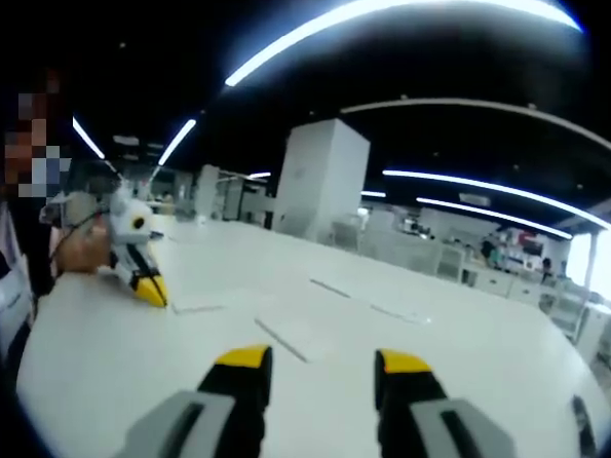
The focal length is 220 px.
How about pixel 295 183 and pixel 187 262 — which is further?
pixel 295 183

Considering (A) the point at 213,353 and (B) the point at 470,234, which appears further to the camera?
(B) the point at 470,234

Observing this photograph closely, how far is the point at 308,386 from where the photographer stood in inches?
6.23

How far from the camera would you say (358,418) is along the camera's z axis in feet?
0.395

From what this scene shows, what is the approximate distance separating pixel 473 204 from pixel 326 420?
5.282 meters

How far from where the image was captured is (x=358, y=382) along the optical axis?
0.168 metres

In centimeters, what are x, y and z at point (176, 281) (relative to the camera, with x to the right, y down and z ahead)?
(-22.7, 8.7, 32.1)

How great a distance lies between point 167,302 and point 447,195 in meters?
5.161

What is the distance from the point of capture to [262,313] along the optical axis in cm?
28.8

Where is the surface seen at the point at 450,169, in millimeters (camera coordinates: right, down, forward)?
(2981, -1303, 3662)

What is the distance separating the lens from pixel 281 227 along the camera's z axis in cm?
352.6

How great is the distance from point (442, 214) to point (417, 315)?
192.95 inches

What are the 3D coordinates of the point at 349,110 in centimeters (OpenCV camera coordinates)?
(63.1, -179.9, 285.7)

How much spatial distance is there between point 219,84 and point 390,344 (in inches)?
144.03

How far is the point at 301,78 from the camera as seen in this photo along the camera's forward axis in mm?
2419

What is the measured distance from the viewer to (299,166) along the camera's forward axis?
346.6cm

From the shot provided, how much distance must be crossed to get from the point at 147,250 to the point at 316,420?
0.343 m

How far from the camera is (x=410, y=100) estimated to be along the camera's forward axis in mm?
2147

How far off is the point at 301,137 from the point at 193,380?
3818 millimetres

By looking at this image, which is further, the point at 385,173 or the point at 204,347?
the point at 385,173

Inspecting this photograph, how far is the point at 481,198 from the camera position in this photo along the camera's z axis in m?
3.607

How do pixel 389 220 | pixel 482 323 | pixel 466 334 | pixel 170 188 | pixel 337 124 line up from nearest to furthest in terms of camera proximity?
pixel 466 334 → pixel 482 323 → pixel 389 220 → pixel 337 124 → pixel 170 188

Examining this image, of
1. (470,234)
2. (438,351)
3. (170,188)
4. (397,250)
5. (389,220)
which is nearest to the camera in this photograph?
(438,351)
